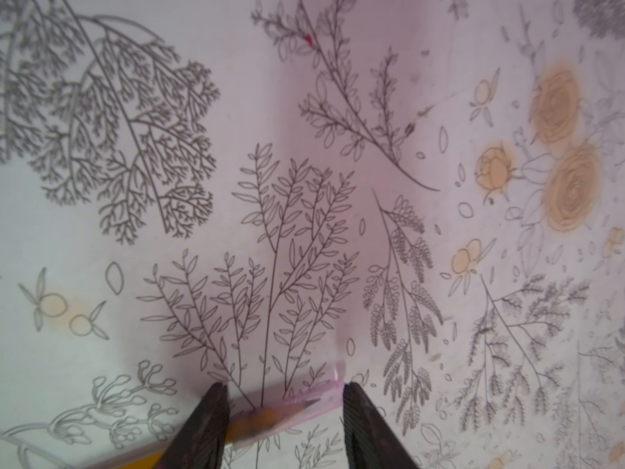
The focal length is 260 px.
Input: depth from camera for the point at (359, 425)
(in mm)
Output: Approximately 74mm.
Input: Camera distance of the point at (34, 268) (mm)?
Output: Approximately 62mm.
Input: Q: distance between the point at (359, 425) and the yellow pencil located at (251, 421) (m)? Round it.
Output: Approximately 0.04m.
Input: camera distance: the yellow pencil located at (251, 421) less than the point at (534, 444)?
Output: Yes.
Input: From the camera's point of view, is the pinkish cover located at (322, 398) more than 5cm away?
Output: Yes.
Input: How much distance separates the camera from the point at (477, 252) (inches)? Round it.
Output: Approximately 5in.
